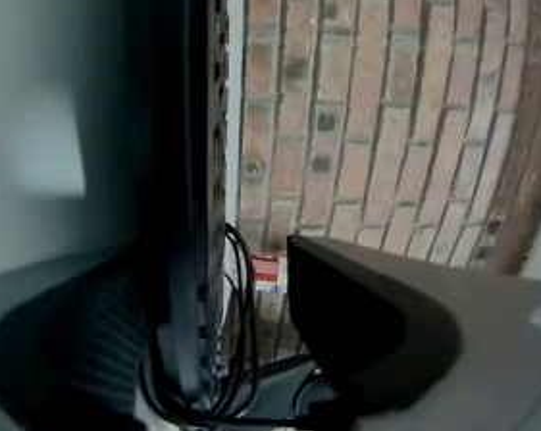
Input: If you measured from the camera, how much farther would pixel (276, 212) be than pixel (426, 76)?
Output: 15.2 cm.
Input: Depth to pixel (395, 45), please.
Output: 42.6 cm.
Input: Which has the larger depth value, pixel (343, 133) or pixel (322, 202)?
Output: Pixel (322, 202).
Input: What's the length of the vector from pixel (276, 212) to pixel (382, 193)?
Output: 21.2 cm.
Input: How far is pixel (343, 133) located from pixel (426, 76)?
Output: 18.2 cm.
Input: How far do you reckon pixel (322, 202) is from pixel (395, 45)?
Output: 32.3 cm.
